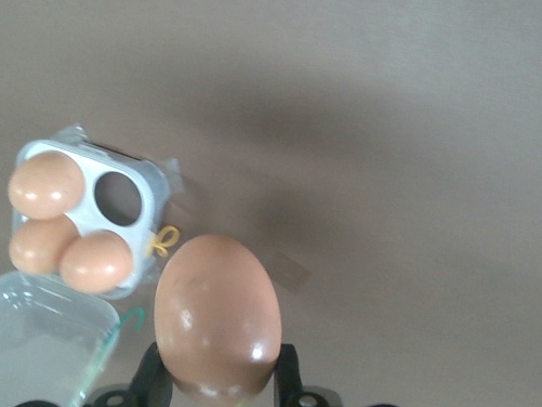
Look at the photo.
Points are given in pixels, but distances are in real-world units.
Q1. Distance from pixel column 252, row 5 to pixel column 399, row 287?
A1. 210 millimetres

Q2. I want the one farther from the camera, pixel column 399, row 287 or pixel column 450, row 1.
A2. Pixel column 399, row 287

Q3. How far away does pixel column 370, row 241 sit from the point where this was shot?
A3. 291 millimetres

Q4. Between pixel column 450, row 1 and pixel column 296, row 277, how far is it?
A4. 198 millimetres

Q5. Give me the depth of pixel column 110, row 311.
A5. 307 millimetres

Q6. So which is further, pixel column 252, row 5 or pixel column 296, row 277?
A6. Pixel column 296, row 277

